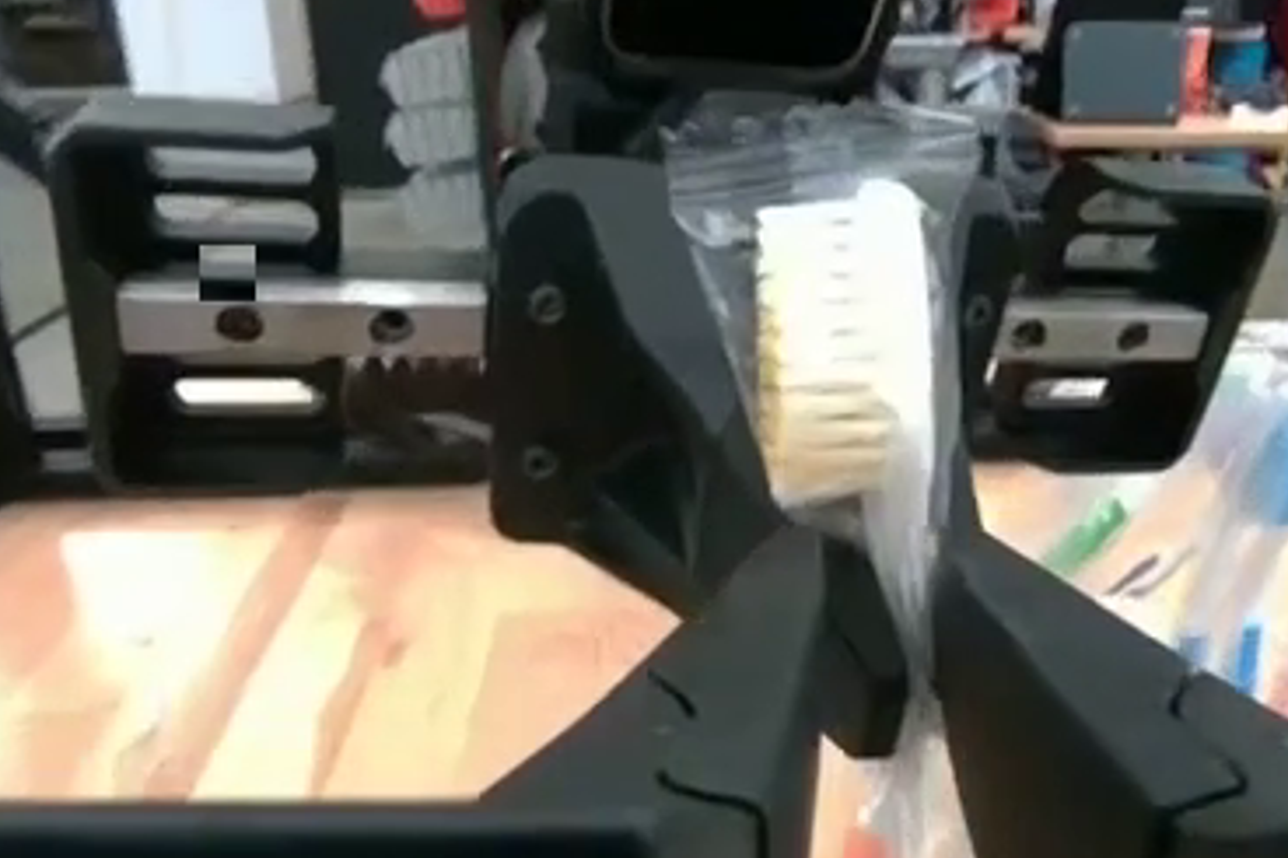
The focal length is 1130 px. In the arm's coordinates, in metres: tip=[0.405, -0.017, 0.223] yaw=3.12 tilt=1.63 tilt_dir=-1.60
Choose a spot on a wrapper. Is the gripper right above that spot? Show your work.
Wrapper: pixel (908, 583)
Spot straight below the gripper: (873, 585)
Error right in the picture ≈ 0.003 m
Error up in the picture ≈ -0.001 m
Picture right, in the arm's axes = (cos(yaw), sin(yaw)) = (cos(3.12), sin(3.12)) = (-1.000, 0.022)
Picture up, in the arm's axes = (-sin(yaw), cos(yaw)) = (-0.022, -1.000)
Move = error right × picture right + error up × picture up = 0.003 × (-1.000, 0.022) + (-0.001) × (-0.022, -1.000) = (-0.003, 0.001) m
Goal = tip + move = (0.405, -0.017) + (-0.003, 0.001) = (0.402, -0.016) m
Length of the move = √((-0.003)² + 0.001²) = 0.003 m
Lined up (within 0.02 m)? 0.003 < 0.02, so yes
